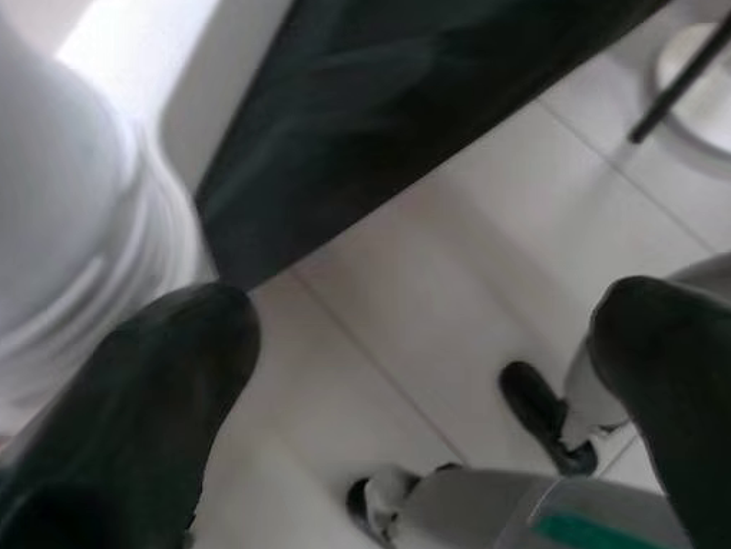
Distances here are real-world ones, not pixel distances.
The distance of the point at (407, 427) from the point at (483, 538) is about 422 mm.
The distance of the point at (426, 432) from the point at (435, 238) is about 270 mm.
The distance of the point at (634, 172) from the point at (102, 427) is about 907 mm.
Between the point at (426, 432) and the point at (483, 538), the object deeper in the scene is the point at (426, 432).
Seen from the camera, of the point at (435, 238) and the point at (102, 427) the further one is the point at (435, 238).
